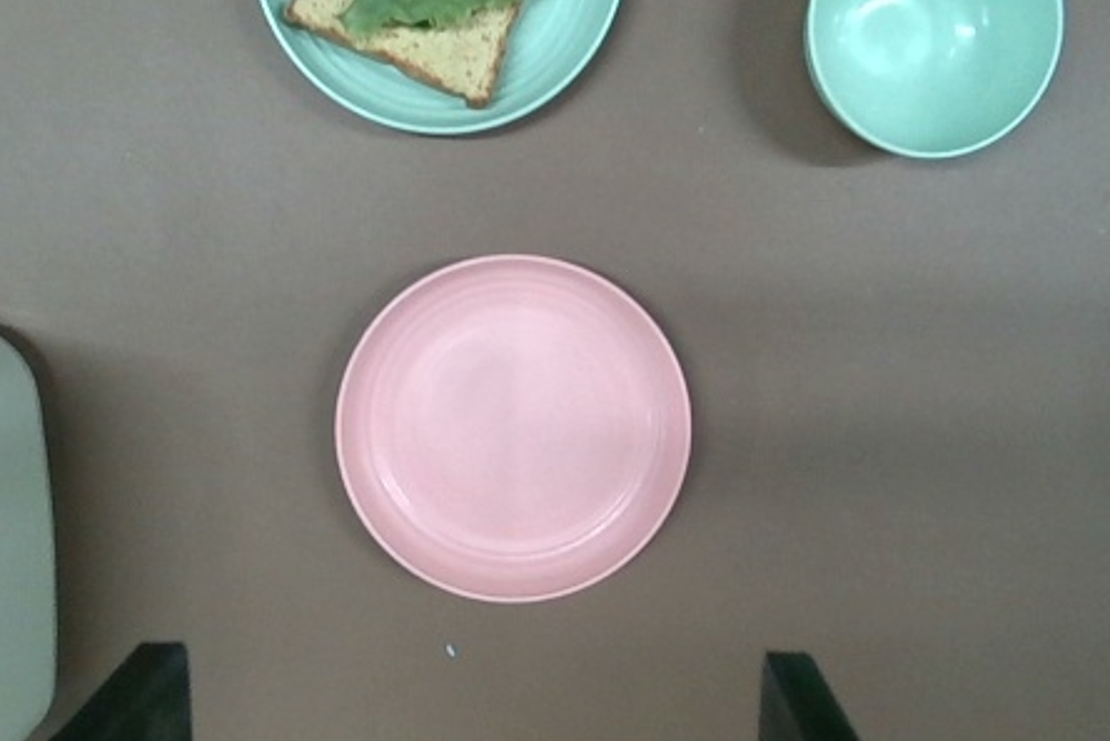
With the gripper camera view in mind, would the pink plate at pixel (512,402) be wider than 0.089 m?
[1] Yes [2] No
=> [1] Yes
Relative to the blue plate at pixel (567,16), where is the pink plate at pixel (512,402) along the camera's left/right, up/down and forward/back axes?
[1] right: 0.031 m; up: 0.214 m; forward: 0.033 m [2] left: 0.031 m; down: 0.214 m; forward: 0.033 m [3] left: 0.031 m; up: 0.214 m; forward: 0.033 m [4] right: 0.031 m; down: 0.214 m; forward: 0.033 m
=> [2] left: 0.031 m; down: 0.214 m; forward: 0.033 m
